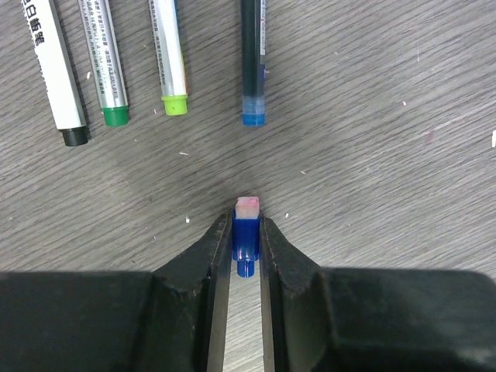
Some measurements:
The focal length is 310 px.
the blue pen near 252,34 forward distance from tips along the tool axis: 4.0cm
the small blue cap near 245,266 distance from viewpoint: 14.7cm
L/R offset from the gripper to the small blue cap near 245,266: 0.1cm right
